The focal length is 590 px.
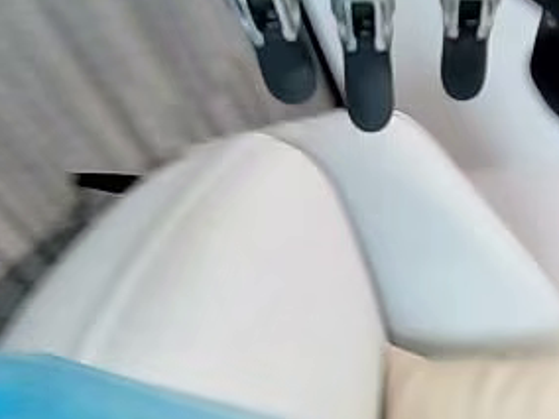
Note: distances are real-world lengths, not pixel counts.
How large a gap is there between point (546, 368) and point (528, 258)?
0.165 m

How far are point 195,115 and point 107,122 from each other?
16.3 centimetres

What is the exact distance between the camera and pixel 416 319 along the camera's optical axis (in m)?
0.857

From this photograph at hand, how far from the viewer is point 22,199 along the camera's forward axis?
80.4 centimetres

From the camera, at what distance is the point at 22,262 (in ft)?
2.585

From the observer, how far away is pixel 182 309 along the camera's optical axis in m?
0.542

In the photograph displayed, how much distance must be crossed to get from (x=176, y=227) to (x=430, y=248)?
366 millimetres

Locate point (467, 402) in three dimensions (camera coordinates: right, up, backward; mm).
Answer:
(247, -258, -755)

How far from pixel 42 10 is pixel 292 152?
14.82 inches

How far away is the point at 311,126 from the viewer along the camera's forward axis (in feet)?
2.580

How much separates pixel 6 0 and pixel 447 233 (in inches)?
24.35

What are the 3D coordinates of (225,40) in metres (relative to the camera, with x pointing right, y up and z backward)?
(-0.088, 0.301, -1.122)

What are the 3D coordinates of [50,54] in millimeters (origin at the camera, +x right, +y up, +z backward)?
(-281, 199, -863)

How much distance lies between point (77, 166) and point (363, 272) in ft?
1.295

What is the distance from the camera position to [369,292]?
81.8 centimetres

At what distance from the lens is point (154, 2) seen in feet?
3.302

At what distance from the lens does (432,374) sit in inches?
31.47

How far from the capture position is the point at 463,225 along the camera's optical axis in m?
0.792
